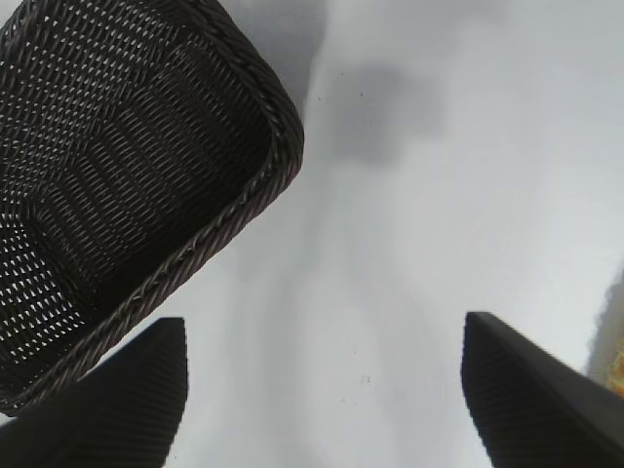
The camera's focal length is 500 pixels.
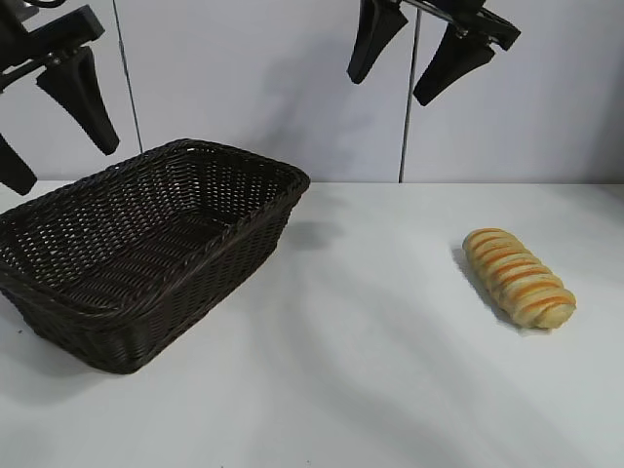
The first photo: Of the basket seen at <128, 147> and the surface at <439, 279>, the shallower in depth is the surface at <439, 279>.
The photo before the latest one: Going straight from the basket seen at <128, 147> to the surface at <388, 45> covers 0.195 meters.
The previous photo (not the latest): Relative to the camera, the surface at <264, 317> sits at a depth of 0.334 meters.
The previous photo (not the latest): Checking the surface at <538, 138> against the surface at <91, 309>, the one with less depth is the surface at <538, 138>.
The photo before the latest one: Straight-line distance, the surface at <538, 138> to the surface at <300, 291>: 0.170 meters.
